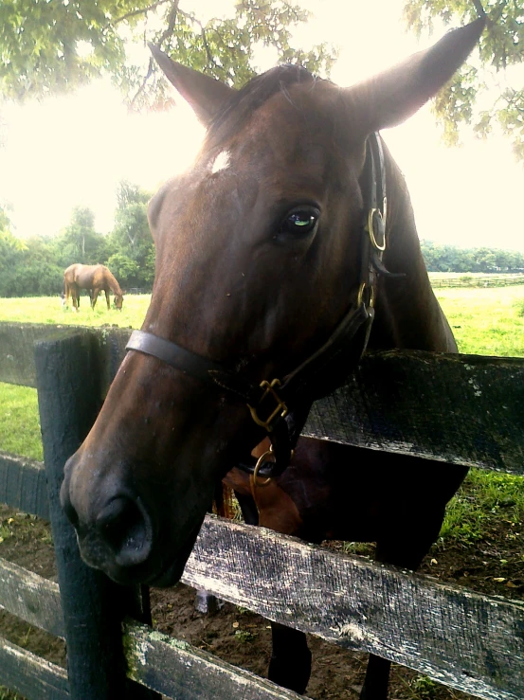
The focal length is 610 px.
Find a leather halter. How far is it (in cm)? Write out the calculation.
Location: (314, 369)
Opposite edges: (240, 466), (382, 151)
Apparent size = sqrt((382 - 240)^2 + (466 - 151)^2) = 346 px
Actual size ≈ 42.1 cm
Distance from the camera = focal length * actual size / apparent size = 610 * 42.1 / 346 = 74.2 cm
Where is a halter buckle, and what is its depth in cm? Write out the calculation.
Location: (275, 411)
Opposite edges: (265, 429), (274, 379)
Apparent size = sqrt((274 - 265)^2 + (429 - 379)^2) = 51 px
Actual size ≈ 6.0 cm
Distance from the camera = focal length * actual size / apparent size = 610 * 6.0 / 51 = 71.8 cm
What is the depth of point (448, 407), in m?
0.676
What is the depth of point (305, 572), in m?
0.755
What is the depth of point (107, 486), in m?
0.630
